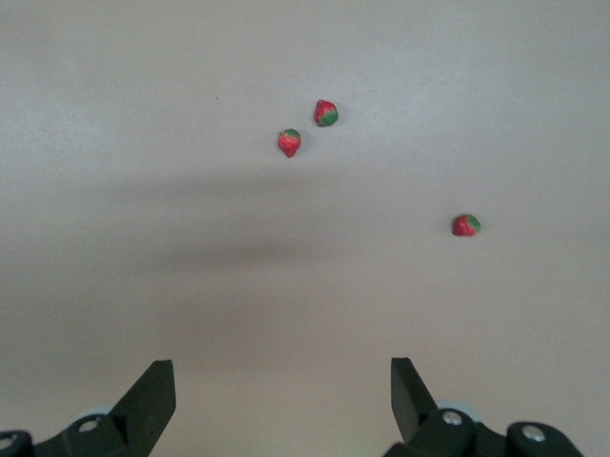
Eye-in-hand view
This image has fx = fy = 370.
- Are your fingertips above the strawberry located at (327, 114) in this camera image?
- No.
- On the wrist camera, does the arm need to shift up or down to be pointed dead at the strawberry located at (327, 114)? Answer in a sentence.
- In my own camera frame, to point at the strawberry located at (327, 114) I have to go up.
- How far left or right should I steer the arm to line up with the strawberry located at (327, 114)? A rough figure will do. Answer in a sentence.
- The lateral shift required before the jaws line up with the strawberry located at (327, 114) is 41 millimeters to the right.
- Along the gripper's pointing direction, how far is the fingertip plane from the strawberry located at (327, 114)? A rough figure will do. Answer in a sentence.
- The approach-axis offset between the TCP and the strawberry located at (327, 114) is 349 millimeters.
